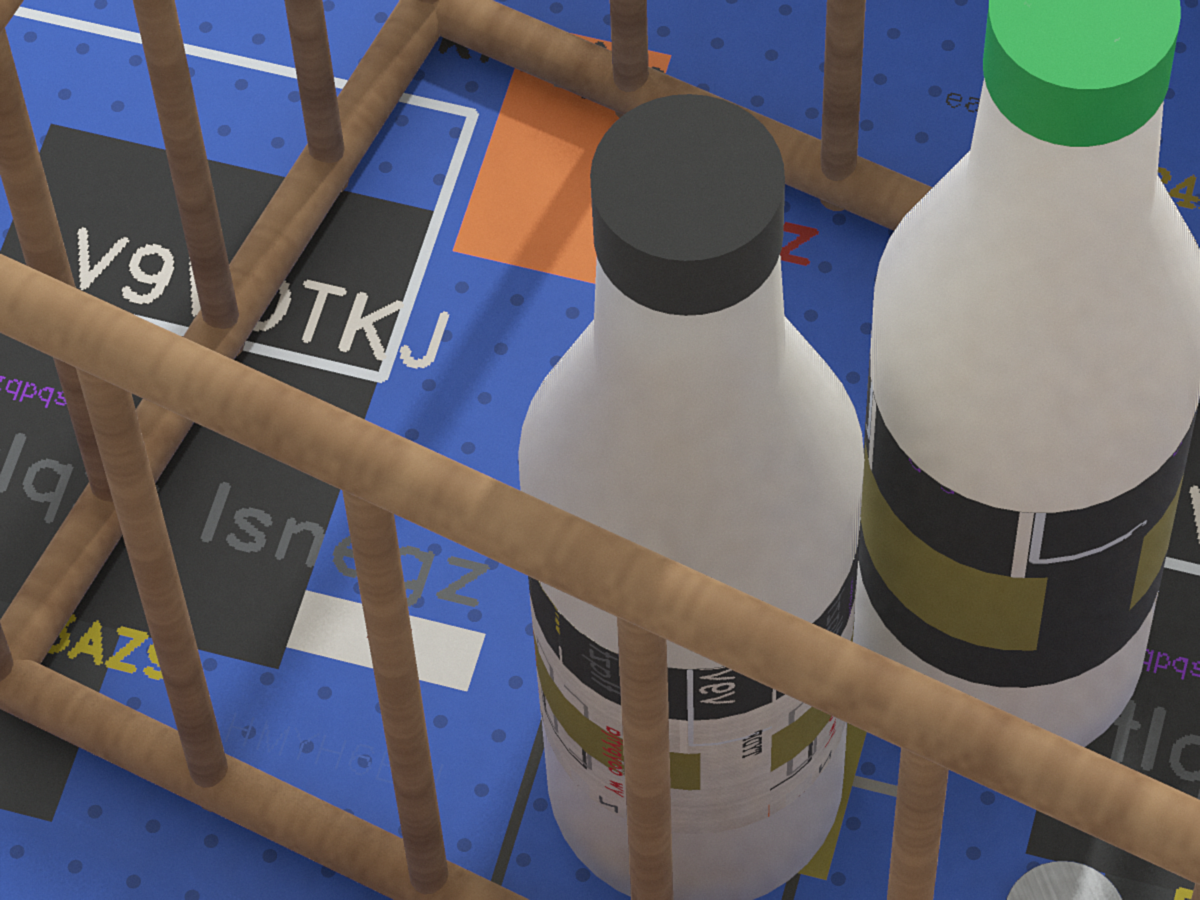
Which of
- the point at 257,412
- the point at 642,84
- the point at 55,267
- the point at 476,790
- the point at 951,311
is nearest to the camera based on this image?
the point at 257,412

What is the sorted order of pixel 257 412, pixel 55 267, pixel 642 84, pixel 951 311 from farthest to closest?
pixel 642 84 > pixel 55 267 > pixel 951 311 > pixel 257 412

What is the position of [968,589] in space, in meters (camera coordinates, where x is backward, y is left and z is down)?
(-0.782, -0.068, 0.026)

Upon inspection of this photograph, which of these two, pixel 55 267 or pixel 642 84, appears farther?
pixel 642 84

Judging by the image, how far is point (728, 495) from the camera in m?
0.699

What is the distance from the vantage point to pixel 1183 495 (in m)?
0.879

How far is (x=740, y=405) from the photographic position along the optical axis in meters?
0.686

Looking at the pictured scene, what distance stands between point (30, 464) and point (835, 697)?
0.290 metres

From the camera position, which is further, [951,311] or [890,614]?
[890,614]

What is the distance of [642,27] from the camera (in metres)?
0.894

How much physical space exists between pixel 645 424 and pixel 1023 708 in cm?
16.4

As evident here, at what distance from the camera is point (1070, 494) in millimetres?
744

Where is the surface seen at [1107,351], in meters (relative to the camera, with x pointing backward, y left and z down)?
(-0.715, -0.086, -0.017)

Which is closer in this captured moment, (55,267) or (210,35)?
(55,267)

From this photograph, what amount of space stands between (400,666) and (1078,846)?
175mm

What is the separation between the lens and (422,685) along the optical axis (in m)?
0.863

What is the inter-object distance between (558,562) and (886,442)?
0.121 m

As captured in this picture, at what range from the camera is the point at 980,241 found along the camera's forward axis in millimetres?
706

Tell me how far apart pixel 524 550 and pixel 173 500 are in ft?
0.779

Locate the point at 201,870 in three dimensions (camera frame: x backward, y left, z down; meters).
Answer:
(-0.846, 0.080, 0.084)

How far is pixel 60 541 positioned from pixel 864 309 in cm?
17.8

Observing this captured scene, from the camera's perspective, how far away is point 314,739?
858 mm

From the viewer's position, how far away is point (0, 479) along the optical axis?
88.8 centimetres
